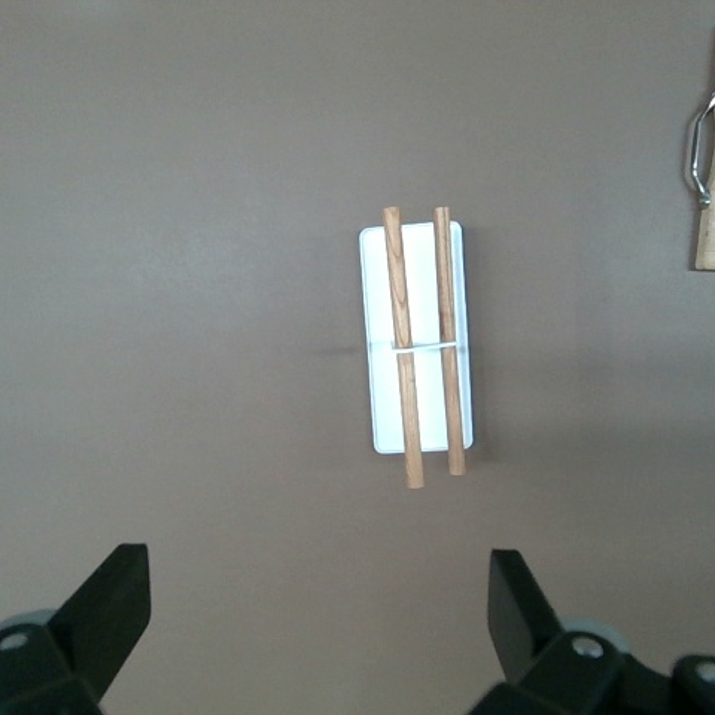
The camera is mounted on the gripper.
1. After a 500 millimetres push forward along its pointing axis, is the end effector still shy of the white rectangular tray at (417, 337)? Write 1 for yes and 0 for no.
0
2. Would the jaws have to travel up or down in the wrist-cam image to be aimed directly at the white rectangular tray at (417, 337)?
Up
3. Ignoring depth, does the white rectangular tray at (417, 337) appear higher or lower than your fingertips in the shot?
Higher
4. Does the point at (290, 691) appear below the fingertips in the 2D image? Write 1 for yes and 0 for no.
1
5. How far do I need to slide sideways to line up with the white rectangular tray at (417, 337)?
Right: 67 millimetres
